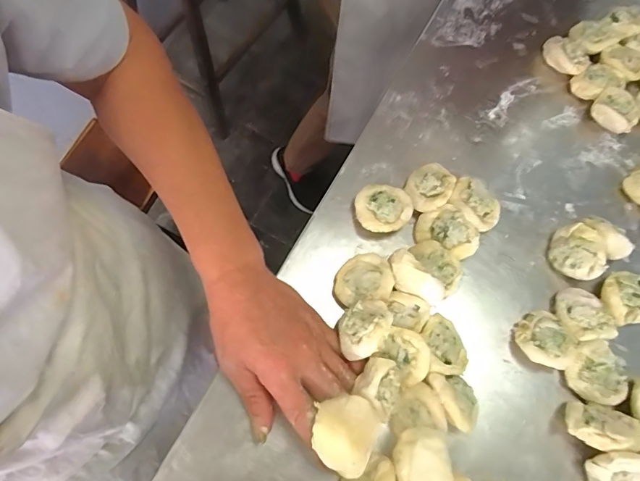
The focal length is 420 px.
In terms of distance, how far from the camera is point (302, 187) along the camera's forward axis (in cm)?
133.3

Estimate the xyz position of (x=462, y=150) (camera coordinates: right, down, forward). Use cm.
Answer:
(16.3, -10.3, 48.0)

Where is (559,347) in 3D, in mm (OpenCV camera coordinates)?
(211, 94, 370)

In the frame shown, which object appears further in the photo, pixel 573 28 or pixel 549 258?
pixel 573 28

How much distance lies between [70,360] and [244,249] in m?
0.17

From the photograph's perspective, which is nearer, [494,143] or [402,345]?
[402,345]

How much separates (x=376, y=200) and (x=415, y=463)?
23.4 cm

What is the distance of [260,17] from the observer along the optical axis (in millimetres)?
1616

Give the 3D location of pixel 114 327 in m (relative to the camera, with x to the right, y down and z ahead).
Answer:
(-0.195, 0.083, 0.400)

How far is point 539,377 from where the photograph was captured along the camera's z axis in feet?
1.28

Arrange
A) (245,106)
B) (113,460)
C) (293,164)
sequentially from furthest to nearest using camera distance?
(245,106) > (293,164) > (113,460)

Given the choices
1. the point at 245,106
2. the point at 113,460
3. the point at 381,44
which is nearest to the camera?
the point at 113,460

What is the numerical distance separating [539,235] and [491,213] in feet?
0.21

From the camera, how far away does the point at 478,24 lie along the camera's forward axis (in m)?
0.55

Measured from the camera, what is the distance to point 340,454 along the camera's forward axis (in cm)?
30.5

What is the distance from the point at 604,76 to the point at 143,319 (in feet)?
1.95

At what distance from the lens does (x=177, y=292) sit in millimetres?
511

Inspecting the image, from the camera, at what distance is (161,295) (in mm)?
484

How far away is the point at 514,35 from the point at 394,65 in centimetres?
35.8

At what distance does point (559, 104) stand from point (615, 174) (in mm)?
105

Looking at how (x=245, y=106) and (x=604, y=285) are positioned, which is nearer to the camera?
(x=604, y=285)

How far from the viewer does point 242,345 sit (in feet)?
1.09

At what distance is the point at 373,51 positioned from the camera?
866mm
